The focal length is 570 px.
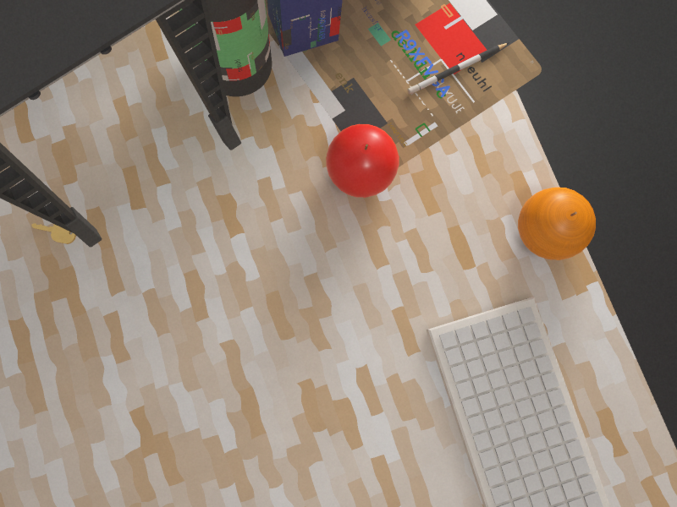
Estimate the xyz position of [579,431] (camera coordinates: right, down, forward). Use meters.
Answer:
(0.265, 0.196, 0.624)

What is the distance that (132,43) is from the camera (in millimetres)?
696

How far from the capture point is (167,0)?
0.762ft

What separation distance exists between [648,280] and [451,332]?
1016 millimetres

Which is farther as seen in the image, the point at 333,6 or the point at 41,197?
the point at 333,6

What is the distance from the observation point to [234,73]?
637 millimetres

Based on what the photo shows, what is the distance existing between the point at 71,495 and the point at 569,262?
61.2 cm

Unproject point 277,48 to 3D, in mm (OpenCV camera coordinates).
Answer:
(-75, -256, 705)

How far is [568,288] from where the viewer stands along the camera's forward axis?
668 millimetres

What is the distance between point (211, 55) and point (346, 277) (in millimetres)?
405

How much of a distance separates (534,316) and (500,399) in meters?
0.101

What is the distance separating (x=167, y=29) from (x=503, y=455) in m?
0.543

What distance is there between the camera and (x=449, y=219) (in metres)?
0.676

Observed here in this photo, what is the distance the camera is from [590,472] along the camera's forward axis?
2.023 feet

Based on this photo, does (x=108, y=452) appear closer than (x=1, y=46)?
No

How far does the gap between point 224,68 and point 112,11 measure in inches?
16.47

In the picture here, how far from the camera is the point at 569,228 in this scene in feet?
1.982

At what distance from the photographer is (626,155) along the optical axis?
1477 mm

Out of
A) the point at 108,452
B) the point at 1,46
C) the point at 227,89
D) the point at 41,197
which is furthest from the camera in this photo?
the point at 227,89

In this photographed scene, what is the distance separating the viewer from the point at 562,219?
0.605 m

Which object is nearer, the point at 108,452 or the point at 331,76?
the point at 108,452

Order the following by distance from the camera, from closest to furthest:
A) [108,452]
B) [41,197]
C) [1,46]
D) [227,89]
[1,46]
[41,197]
[108,452]
[227,89]

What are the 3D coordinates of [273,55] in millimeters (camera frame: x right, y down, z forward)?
(-80, -246, 703)
